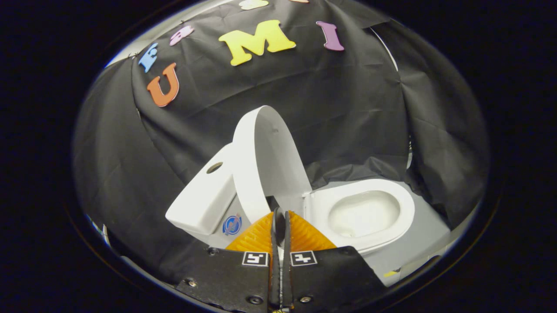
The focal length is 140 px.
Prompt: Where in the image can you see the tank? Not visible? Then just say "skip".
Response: [203, 198]

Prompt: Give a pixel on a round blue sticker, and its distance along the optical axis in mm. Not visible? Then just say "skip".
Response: [232, 224], 202 mm

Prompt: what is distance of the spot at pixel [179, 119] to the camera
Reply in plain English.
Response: Seen from the camera, the spot at pixel [179, 119] lies at a depth of 764 mm.

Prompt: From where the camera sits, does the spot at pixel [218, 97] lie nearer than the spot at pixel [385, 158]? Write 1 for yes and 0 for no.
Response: 1

